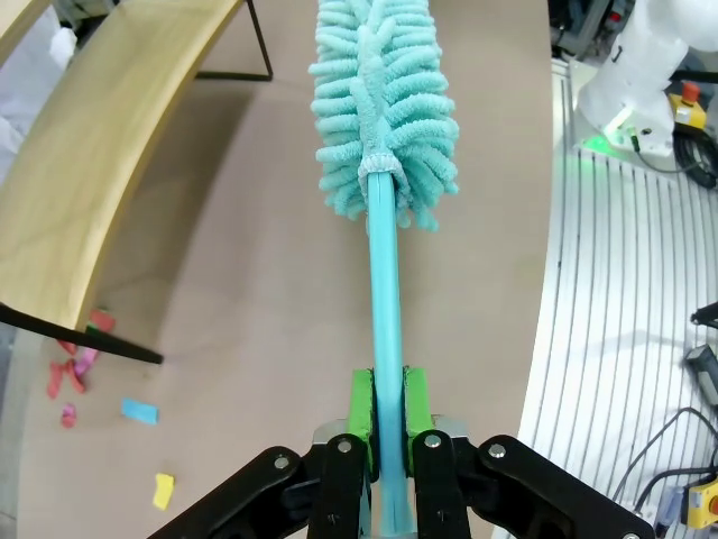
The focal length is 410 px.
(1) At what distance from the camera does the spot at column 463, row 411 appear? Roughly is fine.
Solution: Looks like 39 cm.
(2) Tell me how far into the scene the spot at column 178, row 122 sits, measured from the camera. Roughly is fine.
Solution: Maybe 51 cm.
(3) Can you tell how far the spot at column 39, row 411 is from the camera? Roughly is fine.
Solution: 40 cm.
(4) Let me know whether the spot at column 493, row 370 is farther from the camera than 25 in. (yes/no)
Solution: No.
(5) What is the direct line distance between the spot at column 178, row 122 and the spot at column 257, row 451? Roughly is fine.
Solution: Somewhere around 44 cm.
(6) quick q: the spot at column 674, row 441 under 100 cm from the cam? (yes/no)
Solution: Yes.
